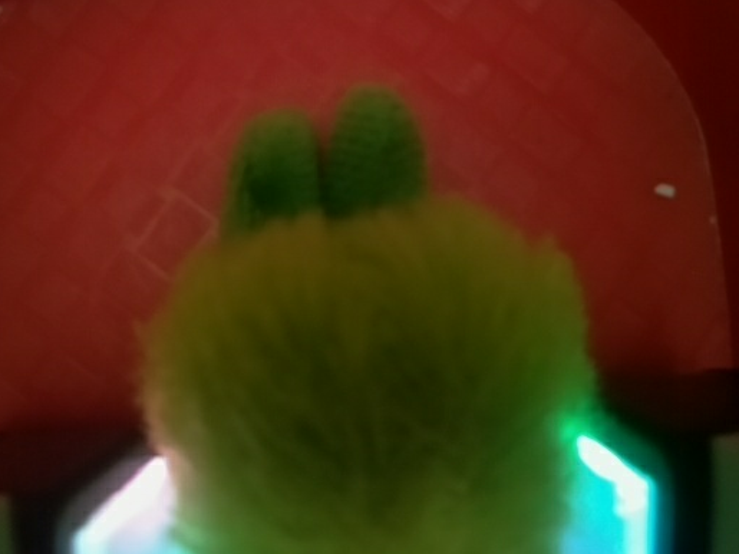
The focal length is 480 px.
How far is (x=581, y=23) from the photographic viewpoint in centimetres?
7.5

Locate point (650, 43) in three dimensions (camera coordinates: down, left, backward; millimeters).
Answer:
(-39, -48, -76)

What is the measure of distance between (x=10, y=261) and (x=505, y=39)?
88mm

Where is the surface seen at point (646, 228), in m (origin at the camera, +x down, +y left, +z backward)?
(-0.007, -0.039, -0.066)

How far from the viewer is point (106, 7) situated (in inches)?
2.91

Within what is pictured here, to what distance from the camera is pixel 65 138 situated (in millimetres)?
74

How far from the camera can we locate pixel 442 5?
0.246 feet

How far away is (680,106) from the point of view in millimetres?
76

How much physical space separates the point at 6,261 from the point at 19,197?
0.035 ft

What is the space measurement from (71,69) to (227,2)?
0.093 feet

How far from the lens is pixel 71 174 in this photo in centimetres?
7.4

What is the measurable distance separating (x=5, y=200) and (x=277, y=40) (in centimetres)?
5.2

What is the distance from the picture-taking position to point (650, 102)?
0.076 m

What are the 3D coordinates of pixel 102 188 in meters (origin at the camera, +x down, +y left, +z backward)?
(-0.014, 0.043, -0.074)

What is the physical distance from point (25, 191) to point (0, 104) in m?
0.015

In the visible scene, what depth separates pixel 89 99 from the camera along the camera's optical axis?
0.074 metres

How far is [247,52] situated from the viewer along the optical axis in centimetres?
7.5
